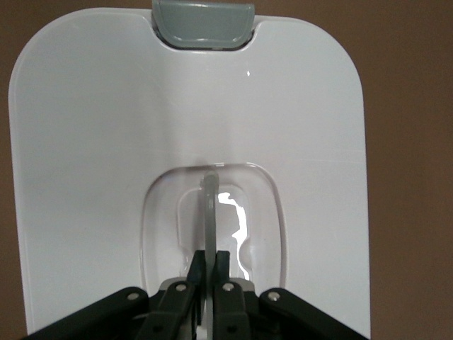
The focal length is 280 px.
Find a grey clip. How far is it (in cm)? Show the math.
Location: (187, 25)
Endpoints: (153, 23), (251, 27)
Span in pixels = √((251 - 153)² + (27 - 23)²) = 98 px
Real span ≈ 6.2 cm
Depth = focal length · real span / span in pixels = 280 · 6.2 / 98 = 17.7 cm
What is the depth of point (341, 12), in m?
0.365
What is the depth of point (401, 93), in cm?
38.4
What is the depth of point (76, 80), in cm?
16.2
